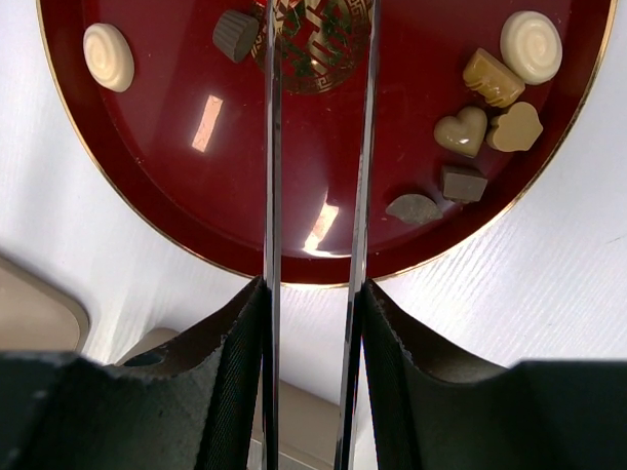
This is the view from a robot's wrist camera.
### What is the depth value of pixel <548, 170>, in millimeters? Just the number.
232

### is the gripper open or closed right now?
it's open, with a clear gap between the two fingers.

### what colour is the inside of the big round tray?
it's a deep dark red.

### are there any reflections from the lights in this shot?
yes, there are bright streaks of light reflecting off the shiny round surface.

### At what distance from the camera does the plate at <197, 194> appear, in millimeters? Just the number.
268

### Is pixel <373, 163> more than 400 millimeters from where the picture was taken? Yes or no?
No

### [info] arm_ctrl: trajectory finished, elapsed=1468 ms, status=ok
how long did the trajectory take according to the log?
it took 1468 ms.

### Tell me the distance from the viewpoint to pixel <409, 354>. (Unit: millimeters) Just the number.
78

